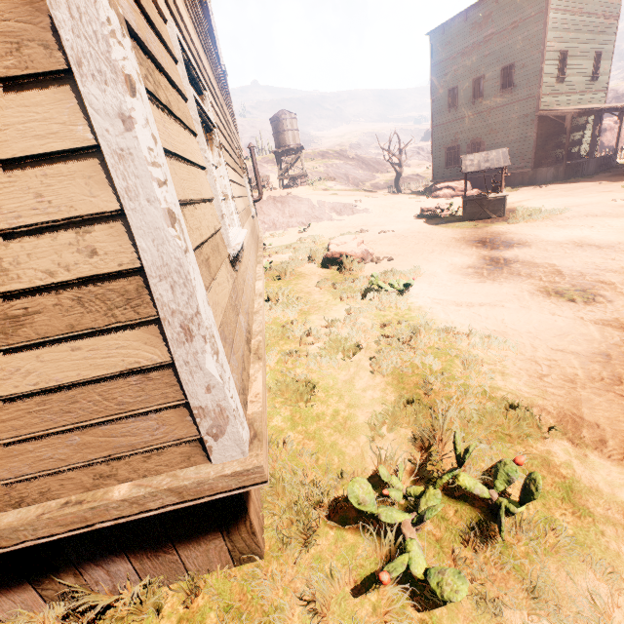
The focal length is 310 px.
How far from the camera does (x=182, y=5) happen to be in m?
2.90

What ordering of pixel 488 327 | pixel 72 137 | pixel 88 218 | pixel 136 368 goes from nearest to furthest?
pixel 72 137, pixel 88 218, pixel 136 368, pixel 488 327

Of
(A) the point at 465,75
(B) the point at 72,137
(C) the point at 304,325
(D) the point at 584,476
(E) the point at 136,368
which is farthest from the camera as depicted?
(A) the point at 465,75

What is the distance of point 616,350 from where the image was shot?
3.53 meters

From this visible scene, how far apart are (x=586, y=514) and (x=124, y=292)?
9.83 ft

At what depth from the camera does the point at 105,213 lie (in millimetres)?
1135

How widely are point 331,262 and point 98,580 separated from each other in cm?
779

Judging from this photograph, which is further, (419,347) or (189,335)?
(419,347)

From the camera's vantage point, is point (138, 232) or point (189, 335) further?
point (189, 335)

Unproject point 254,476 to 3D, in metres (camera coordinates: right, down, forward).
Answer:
(-0.28, 0.82, 1.55)

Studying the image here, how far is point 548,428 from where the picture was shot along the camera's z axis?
2682 mm

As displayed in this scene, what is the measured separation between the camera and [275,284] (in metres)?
7.82

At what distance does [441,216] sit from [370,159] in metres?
43.8

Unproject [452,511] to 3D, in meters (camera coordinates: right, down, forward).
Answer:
(0.99, 1.40, 2.19)

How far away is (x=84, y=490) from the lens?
1547mm

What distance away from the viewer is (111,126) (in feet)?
3.40

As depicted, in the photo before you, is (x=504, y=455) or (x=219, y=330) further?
(x=504, y=455)

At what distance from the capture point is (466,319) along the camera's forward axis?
4770 mm

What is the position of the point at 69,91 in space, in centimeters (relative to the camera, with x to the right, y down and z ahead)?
(-79, -72, 101)

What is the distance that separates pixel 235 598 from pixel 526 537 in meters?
1.85

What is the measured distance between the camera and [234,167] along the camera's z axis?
17.5ft

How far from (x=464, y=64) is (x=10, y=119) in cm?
2870

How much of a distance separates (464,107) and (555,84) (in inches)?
207
